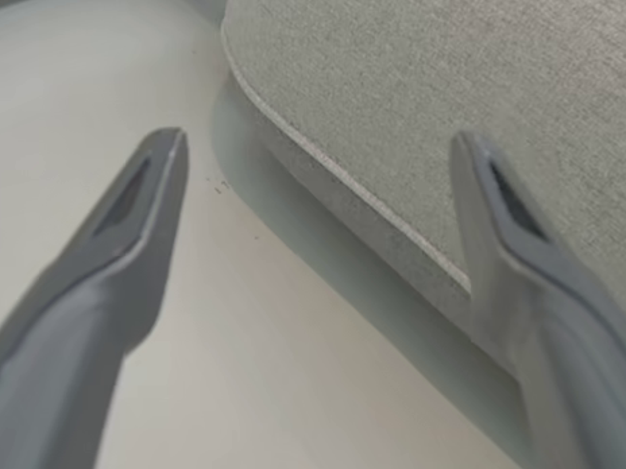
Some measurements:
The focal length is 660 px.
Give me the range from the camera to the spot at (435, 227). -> 38.3 cm
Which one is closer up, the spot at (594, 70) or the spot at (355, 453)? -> the spot at (594, 70)
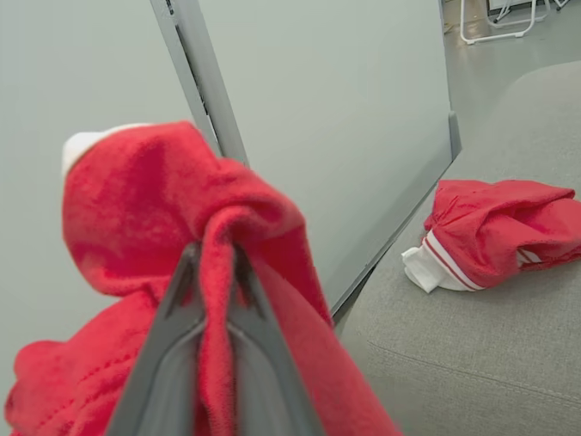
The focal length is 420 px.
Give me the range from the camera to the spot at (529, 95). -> 106.8 cm
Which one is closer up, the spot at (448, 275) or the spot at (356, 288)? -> the spot at (448, 275)
